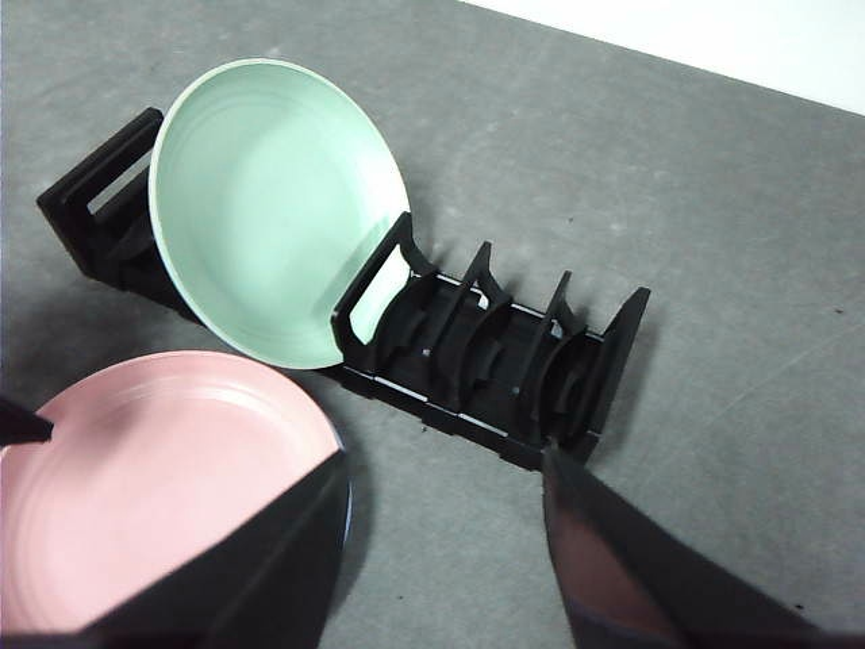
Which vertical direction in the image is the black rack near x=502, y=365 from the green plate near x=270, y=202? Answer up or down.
down
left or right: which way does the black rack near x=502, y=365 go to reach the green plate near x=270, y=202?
left
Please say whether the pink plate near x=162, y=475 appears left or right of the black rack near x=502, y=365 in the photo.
left
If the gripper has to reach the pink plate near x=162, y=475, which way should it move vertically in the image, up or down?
down
